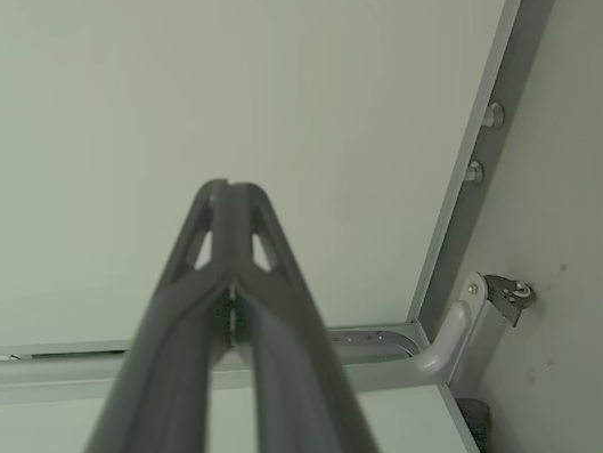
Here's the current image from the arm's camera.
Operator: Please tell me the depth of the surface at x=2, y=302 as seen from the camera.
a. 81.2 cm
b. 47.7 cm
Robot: a
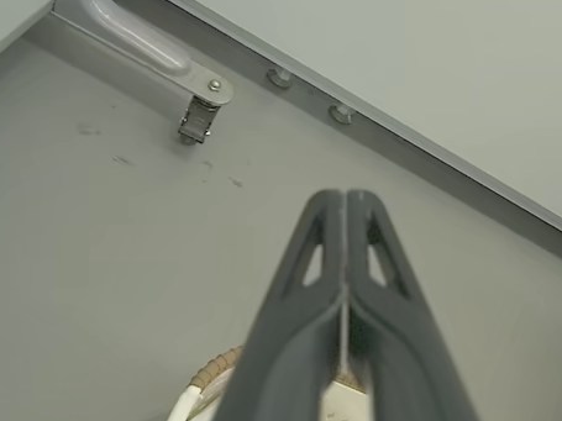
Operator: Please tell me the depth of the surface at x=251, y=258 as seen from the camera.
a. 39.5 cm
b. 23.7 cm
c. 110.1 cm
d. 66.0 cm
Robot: d
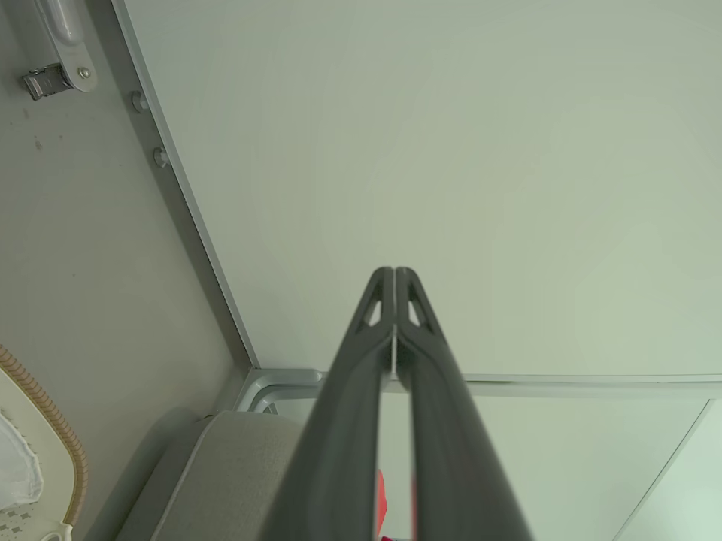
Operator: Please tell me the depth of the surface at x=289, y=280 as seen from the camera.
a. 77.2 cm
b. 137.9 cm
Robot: a
